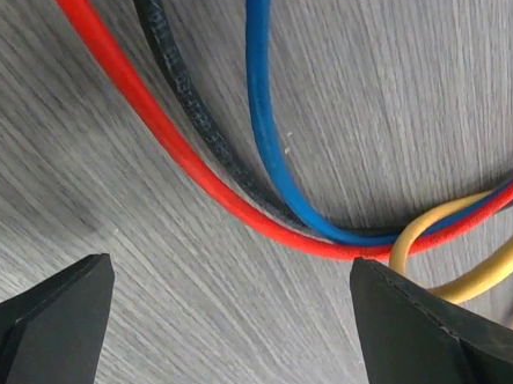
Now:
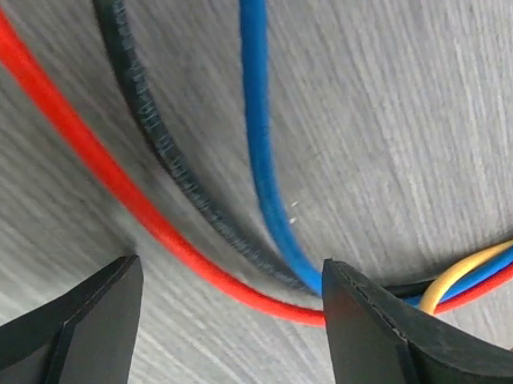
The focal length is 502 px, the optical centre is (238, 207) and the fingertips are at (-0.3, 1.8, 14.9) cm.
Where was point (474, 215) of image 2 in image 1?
[454, 163]
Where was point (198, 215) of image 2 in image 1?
[198, 136]
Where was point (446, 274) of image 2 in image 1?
[419, 220]
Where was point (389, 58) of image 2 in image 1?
out of view
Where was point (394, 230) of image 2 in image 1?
[380, 171]
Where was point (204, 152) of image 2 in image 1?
[208, 69]
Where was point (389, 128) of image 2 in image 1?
[383, 65]
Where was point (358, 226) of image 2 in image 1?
[347, 162]
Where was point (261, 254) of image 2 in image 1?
[255, 182]
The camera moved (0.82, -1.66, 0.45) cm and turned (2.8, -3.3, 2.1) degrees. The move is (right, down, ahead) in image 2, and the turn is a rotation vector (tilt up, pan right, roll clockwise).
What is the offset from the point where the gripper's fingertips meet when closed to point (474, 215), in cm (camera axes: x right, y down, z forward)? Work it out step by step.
Same point in image 1: (454, 163)
Lens distortion: small
Corrected for the turn = (454, 163) rotated by (-2.8, 3.3, -2.1) degrees = (487, 178)
Disparity in y = 178 - 215 = -37 px
Pixels from centre = 178 - 207 = -29 px
Depth = (focal length × move down - pixels from centre × move ahead) / disparity = (502 × (-1.66) - (-29) × 0.45) / (-37) = (-833.32 - (-13.05)) / (-37) = -820.27 / (-37) = 22.2 cm
Right of the camera = (x - centre x) × depth / focal length = (474 - 238) × 22.2 / 502 = 10.4 cm
Down from the camera = (y - centre y) × depth / focal length = (215 - 207) × 22.2 / 502 = 0.4 cm
From the fingertips = (right, down, depth) - fingertips = (10.4, 0.4, 22.2) - (-0.3, 1.8, 14.9) = (10.7, -1.4, 7.3) cm
Between the fingers? no
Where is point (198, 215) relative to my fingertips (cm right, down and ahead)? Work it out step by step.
Same point in image 1: (198, 136)
Lens distortion: small
Corrected for the turn = (198, 136) rotated by (-2.8, 3.3, -2.1) degrees = (225, 162)
Disparity in y = 162 - 215 = -53 px
Pixels from centre = 162 - 207 = -45 px
Depth = (focal length × move down - pixels from centre × move ahead) / disparity = (502 × (-1.66) - (-45) × 0.45) / (-53) = (-833.32 - (-20.25)) / (-53) = -813.07 / (-53) = 15.3 cm
Right of the camera = (x - centre x) × depth / focal length = (198 - 238) × 15.3 / 502 = -1.2 cm
Down from the camera = (y - centre y) × depth / focal length = (215 - 207) × 15.3 / 502 = 0.2 cm
From the fingertips = (right, down, depth) - fingertips = (-1.2, 0.2, 15.3) - (-0.3, 1.8, 14.9) = (-0.9, -1.6, 0.4) cm
Between the fingers? maybe
